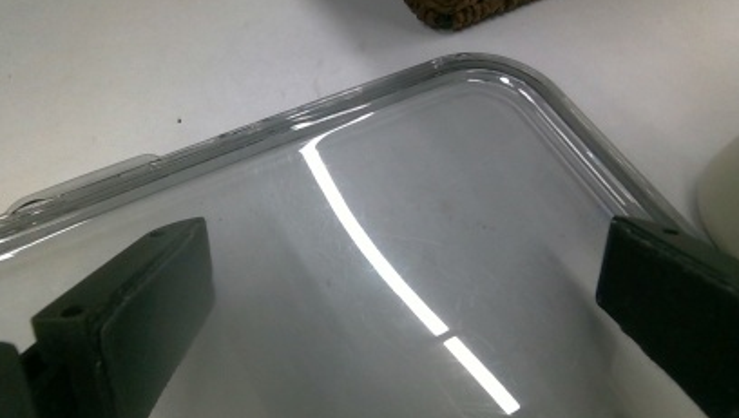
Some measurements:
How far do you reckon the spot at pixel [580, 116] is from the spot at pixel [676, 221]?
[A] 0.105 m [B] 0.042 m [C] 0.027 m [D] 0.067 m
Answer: B
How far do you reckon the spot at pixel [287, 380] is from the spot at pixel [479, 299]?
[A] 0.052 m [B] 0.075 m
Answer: A
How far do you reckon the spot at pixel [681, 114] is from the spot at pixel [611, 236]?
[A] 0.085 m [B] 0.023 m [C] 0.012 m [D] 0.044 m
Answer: A
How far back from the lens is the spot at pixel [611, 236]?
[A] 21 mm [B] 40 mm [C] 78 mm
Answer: C
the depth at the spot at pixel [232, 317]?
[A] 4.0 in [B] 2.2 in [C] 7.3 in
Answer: A
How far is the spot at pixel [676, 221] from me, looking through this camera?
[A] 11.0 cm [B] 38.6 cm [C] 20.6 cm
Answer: A
